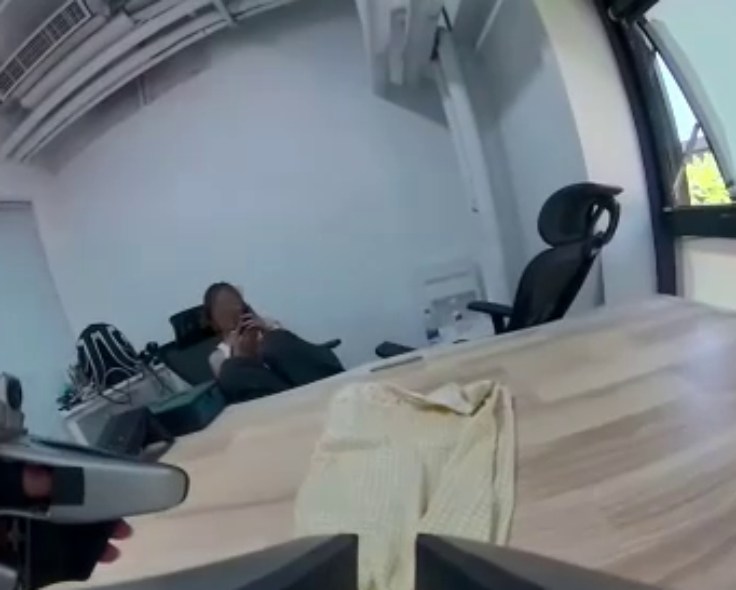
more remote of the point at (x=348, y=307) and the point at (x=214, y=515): The point at (x=348, y=307).
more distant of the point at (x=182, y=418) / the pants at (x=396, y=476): The point at (x=182, y=418).
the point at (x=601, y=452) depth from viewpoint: 0.240 m.
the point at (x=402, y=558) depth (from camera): 0.187 m.
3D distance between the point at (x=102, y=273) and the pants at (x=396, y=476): 2.963 m.
